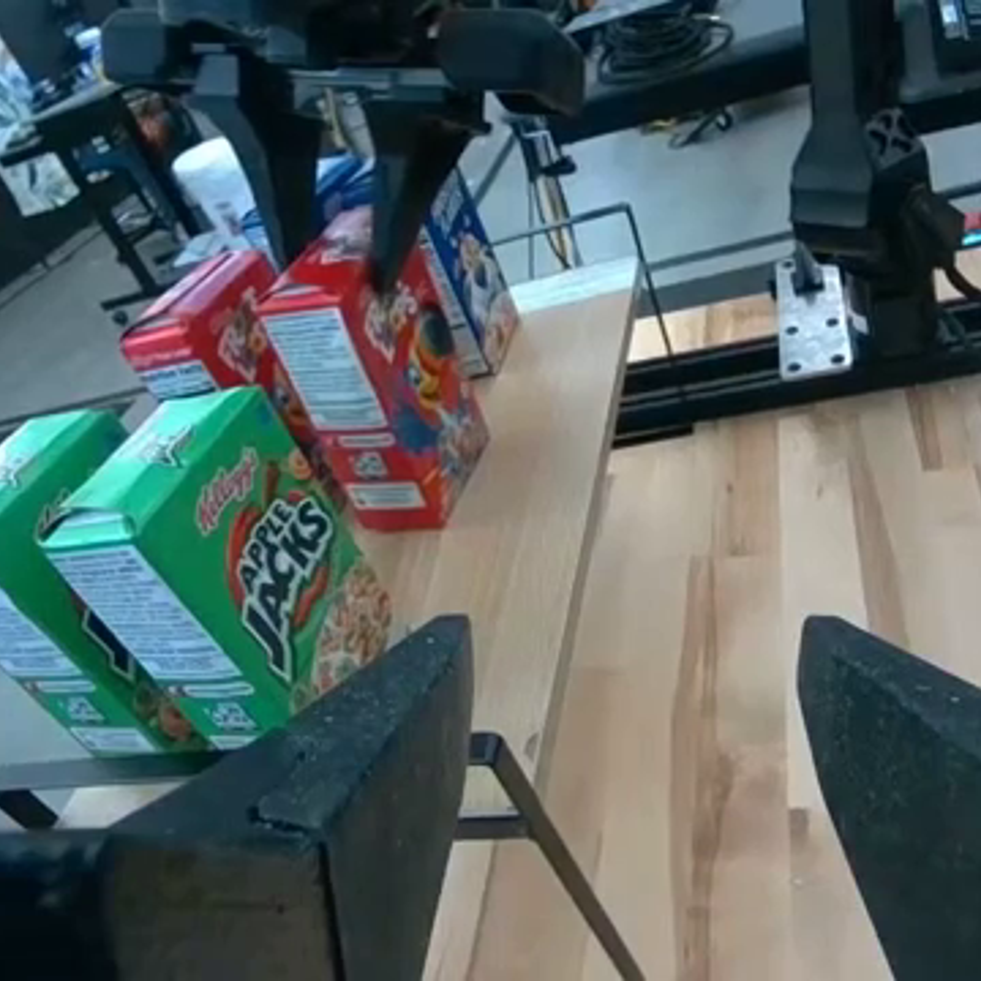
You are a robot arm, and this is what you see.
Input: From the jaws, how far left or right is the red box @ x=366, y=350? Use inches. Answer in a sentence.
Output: I need to move sideways to line up with the red box @ x=366, y=350, and the move is 3.5 in to the left.
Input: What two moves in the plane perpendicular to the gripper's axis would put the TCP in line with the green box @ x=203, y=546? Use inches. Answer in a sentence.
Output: To center the green box @ x=203, y=546 on the tool axis, the gripper moves 4.5 in to the left and 1.8 in down.
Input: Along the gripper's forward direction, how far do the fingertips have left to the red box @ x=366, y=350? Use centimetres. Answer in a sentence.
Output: In the gripper's forward direction, the gap from the tips to the red box @ x=366, y=350 measures 25.6 cm.
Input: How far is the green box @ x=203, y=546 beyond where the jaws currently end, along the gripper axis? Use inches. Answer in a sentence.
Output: The forward offset of the green box @ x=203, y=546 from the gripper's fingertips along the gripper's pointing direction is 5.5 in.
